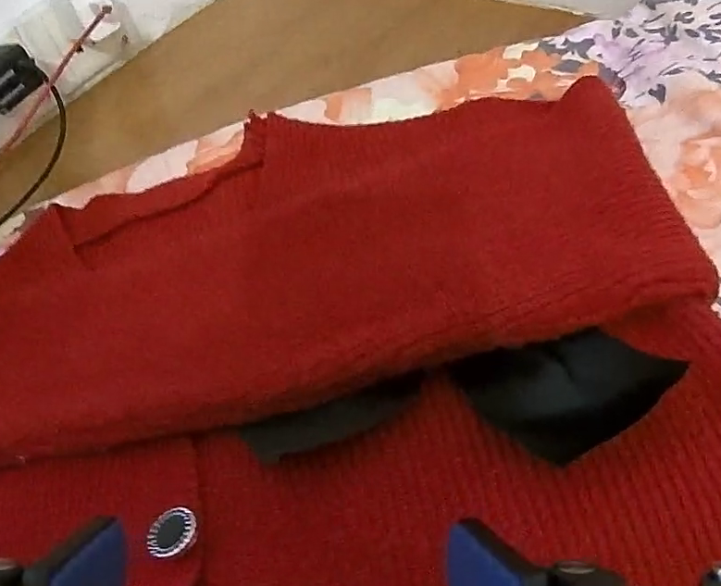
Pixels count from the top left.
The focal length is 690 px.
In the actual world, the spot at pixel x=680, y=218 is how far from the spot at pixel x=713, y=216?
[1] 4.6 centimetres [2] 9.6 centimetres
[1] 4.6 centimetres
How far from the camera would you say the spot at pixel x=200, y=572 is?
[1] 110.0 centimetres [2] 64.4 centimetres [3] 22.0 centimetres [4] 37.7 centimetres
[3] 22.0 centimetres
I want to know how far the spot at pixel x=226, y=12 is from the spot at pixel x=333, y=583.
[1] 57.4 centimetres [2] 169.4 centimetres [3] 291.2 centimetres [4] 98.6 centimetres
[1] 57.4 centimetres
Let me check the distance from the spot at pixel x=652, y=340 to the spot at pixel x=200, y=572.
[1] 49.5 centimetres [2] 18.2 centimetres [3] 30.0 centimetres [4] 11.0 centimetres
[2] 18.2 centimetres
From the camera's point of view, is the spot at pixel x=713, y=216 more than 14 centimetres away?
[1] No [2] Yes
[2] Yes
